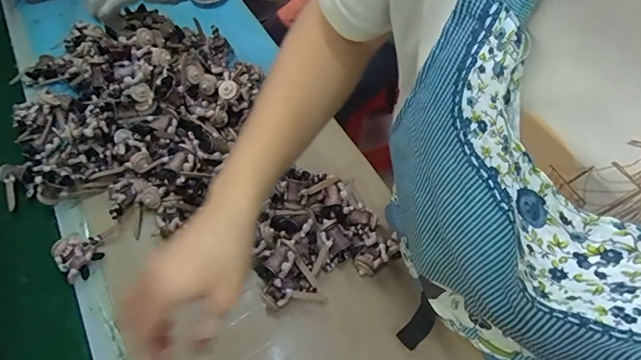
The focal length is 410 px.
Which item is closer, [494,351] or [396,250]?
[494,351]

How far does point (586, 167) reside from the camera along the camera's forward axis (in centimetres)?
18.6

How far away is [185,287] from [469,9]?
0.258 meters

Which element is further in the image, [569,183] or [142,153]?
[142,153]

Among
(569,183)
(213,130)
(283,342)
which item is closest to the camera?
(569,183)

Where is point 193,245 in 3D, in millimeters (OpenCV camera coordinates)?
(-96, 50, 310)

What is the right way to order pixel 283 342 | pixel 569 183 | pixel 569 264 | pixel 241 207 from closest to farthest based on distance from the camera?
pixel 569 264
pixel 569 183
pixel 241 207
pixel 283 342

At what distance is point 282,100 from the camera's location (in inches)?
13.79

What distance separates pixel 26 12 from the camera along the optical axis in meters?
0.825

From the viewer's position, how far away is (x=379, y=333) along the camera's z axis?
1.716 feet

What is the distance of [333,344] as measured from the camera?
1.680 feet

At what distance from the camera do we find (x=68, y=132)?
0.559 meters

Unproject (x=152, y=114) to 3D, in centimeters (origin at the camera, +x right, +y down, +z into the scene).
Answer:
(-23.9, -9.3, 58.5)

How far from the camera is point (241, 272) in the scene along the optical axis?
318 millimetres

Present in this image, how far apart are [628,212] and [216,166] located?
1.506 feet

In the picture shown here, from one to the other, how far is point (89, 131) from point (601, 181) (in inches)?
23.15

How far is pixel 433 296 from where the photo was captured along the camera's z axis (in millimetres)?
345

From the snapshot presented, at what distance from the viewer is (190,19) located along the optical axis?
0.792 metres

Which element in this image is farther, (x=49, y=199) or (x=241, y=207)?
(x=49, y=199)

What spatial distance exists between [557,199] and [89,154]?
0.629 meters

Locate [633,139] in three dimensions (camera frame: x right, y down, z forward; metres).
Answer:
(0.128, -0.016, 0.167)

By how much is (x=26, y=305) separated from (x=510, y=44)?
611 millimetres

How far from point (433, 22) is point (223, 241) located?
213 millimetres
